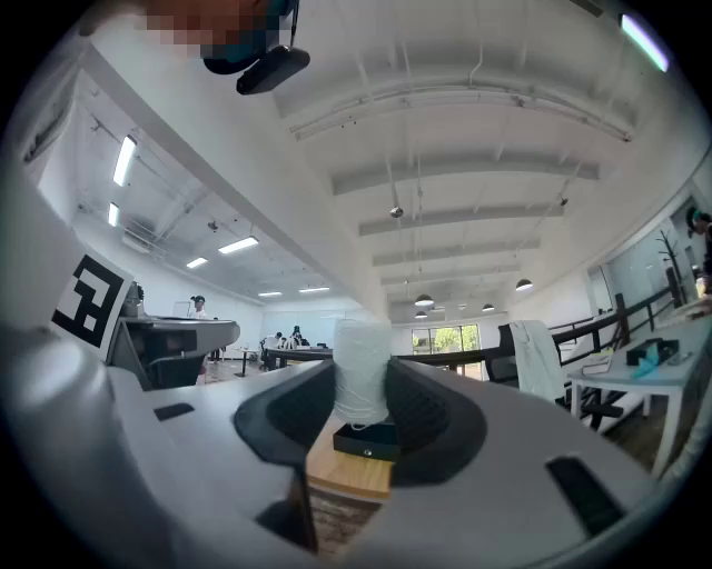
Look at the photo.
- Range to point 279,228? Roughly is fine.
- 1.5m
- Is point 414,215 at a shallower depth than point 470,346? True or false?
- true
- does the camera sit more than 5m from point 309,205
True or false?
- false
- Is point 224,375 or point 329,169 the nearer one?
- point 329,169
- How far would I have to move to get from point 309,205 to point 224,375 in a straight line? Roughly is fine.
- 4.6m
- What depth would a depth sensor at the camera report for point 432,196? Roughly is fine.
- 2.8m
